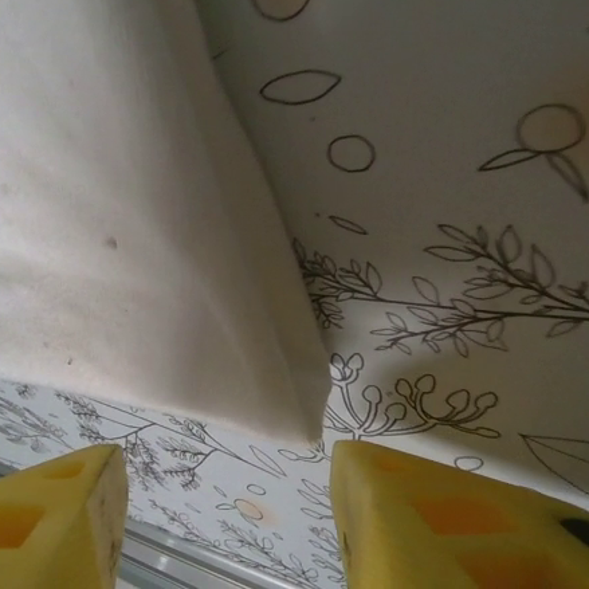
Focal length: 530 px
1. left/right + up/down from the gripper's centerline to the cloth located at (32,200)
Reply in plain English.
Needs 3.5 centimetres left and 4.3 centimetres up to point at the cloth located at (32,200).
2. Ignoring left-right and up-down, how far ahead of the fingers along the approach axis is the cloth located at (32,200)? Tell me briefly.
2.0 centimetres along the approach axis.
